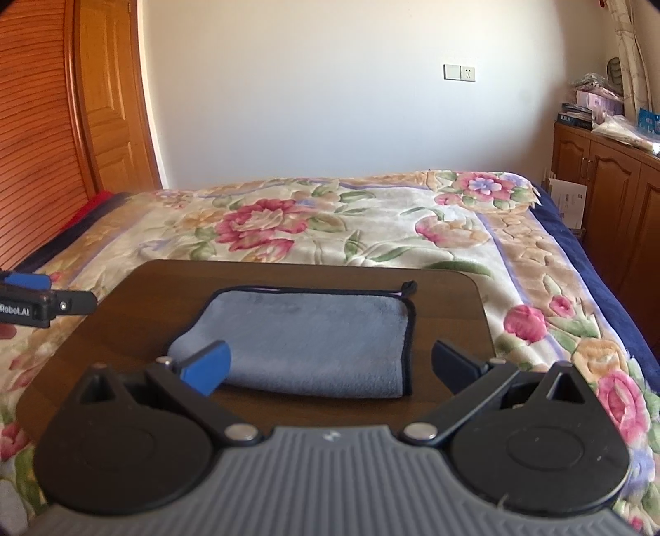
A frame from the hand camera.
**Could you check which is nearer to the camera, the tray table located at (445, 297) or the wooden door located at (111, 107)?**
The tray table

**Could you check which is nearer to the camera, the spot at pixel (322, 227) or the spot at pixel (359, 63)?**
The spot at pixel (322, 227)

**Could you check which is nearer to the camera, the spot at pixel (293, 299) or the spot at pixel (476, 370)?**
The spot at pixel (476, 370)

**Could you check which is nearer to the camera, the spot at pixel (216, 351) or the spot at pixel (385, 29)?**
The spot at pixel (216, 351)

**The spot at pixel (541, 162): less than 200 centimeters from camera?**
Yes

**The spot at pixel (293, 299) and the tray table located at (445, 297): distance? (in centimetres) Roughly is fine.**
About 22 centimeters

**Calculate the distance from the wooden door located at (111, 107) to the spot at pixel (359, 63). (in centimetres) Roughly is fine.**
About 144 centimeters

